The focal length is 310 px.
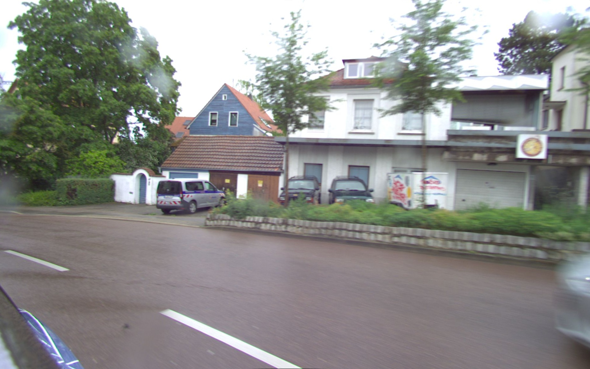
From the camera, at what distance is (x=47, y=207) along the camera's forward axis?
17.1 m

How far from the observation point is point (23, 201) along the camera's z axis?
58.4ft

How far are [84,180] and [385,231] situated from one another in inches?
754

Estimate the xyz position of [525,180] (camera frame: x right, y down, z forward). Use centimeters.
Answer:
(1127, -14, 1466)

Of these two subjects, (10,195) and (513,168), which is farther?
(10,195)

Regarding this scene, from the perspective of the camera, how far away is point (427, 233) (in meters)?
6.28

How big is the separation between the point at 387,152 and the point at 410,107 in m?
9.09

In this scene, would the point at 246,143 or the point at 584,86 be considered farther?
the point at 246,143

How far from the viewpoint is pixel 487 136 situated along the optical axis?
14.2 meters

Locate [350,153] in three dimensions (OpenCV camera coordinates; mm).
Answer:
(3358, -1643, 17148)

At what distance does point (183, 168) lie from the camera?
66.7 feet

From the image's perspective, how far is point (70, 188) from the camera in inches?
714

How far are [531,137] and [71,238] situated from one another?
1747cm

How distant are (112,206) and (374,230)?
1716 centimetres

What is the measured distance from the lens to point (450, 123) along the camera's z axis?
619 inches

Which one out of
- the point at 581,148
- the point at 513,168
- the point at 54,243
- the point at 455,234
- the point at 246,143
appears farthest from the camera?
the point at 246,143

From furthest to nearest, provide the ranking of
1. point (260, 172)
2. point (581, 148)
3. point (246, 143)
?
point (246, 143) > point (260, 172) > point (581, 148)

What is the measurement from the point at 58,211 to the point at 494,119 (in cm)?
2294

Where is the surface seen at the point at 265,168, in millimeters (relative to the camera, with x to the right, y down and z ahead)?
(-1525, -893, 18749)

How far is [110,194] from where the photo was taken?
20570 millimetres

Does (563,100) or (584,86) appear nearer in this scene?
(584,86)

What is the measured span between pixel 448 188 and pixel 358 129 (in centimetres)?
605

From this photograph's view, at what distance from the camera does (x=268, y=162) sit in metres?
19.2
